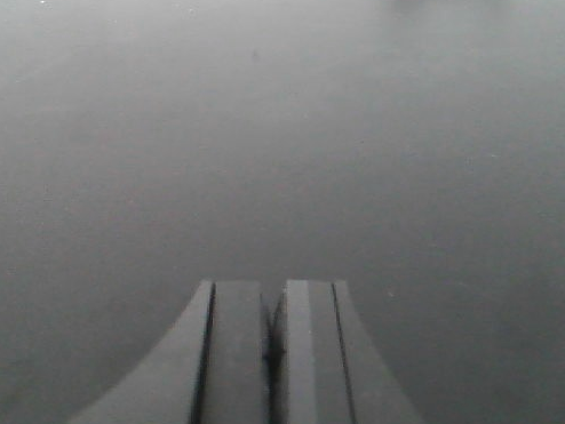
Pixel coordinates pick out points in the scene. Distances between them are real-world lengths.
The distance separating pixel [244, 262] and pixel [535, 399] is roughly 6 in.
The segment joining pixel [483, 141] and pixel [552, 244] has a length of 4 in.
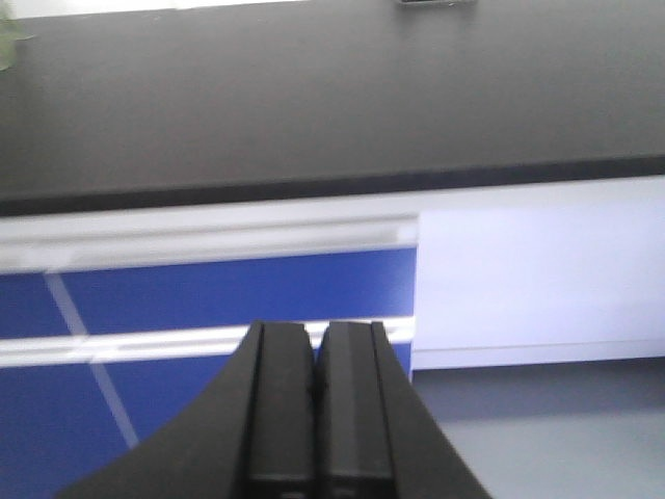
The distance separating pixel [153, 126] and pixel [483, 258] is roughly 28 in.
The segment joining pixel [80, 168] and pixel [535, 473] has a length of 43 in.
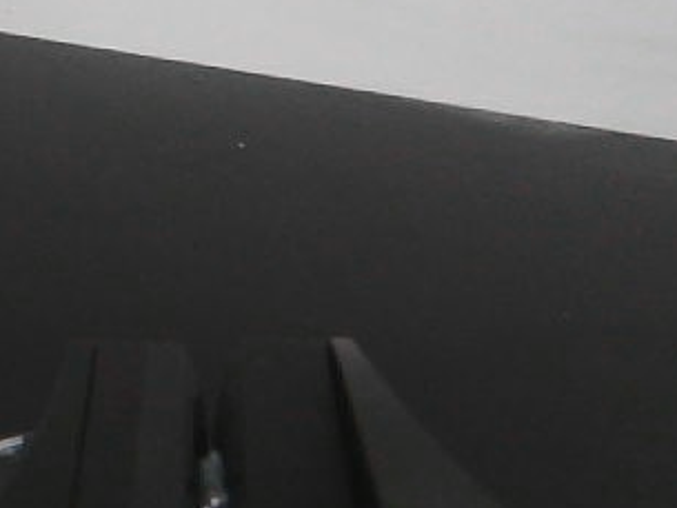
The distance separating pixel [145, 209] and pixel [380, 329] is roughly 6 in.
The segment joining pixel [69, 165] and pixel [520, 218] has a length of 11 in.
